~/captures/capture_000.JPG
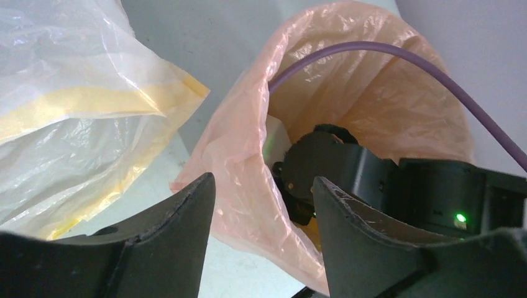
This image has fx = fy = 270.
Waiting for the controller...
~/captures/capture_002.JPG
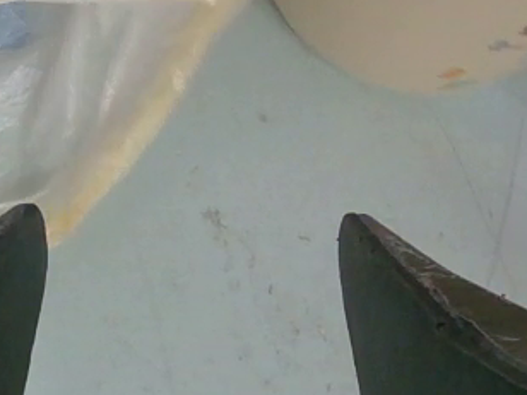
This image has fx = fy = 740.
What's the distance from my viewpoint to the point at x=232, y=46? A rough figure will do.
18 inches

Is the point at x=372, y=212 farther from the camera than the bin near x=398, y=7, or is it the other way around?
the point at x=372, y=212

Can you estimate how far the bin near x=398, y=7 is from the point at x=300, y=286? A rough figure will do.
7 inches

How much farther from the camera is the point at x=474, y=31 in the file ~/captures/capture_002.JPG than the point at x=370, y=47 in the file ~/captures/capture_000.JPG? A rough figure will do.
6 inches

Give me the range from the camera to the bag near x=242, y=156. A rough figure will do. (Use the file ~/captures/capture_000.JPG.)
7 inches

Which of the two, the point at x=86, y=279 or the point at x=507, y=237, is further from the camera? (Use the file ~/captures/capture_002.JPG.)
the point at x=507, y=237

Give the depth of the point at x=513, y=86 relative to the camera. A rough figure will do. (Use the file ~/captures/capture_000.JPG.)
22 inches

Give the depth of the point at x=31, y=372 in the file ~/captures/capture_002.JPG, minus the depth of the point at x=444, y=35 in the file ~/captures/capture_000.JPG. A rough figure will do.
-9 inches

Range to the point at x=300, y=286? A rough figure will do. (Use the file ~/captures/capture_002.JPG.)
17 inches

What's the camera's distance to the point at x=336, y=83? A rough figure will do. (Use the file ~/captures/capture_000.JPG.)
11 inches

